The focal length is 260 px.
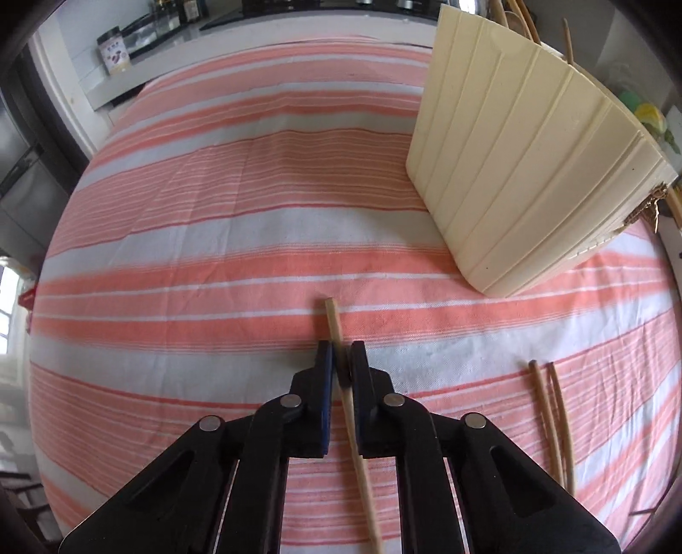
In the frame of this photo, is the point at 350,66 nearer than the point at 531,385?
No

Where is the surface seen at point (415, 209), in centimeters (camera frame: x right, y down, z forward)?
(4.9, -4.6, 15.7)

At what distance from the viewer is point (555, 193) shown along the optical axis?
0.07 metres

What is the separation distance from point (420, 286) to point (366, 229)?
1.77 inches

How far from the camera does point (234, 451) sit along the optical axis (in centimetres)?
6.3

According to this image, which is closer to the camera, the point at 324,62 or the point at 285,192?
the point at 285,192

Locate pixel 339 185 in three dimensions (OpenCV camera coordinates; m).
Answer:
(0.000, -0.062, 0.161)

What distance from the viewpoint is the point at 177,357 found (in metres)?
0.12

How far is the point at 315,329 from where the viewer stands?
12.7 centimetres

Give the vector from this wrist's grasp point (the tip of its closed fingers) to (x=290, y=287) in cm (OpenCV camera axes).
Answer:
(-2.5, -3.2, 0.3)

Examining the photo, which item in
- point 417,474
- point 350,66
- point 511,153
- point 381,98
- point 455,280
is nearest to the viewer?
point 417,474

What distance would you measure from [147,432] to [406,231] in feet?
0.64

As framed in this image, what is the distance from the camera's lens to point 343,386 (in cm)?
11.6

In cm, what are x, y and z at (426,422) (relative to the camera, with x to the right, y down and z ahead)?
(2.6, 4.2, 6.7)

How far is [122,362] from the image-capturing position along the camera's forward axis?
0.11m

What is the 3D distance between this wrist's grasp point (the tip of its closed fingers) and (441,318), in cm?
5.7

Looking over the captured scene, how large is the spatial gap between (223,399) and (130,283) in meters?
0.10

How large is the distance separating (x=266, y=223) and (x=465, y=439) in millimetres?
143

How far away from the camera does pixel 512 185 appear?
0.279ft

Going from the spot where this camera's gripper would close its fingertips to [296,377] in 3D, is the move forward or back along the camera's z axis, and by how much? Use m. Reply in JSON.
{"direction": "back", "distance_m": 0.036}

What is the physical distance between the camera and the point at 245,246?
142 millimetres

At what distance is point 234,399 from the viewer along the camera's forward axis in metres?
0.11

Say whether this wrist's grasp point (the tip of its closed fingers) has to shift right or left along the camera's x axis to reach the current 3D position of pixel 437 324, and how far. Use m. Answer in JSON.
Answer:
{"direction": "right", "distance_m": 0.052}

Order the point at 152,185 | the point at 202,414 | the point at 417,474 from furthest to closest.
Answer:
the point at 152,185
the point at 202,414
the point at 417,474

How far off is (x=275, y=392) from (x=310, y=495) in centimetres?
5.6

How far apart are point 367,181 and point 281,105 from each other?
0.13m

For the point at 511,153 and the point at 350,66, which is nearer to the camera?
the point at 511,153
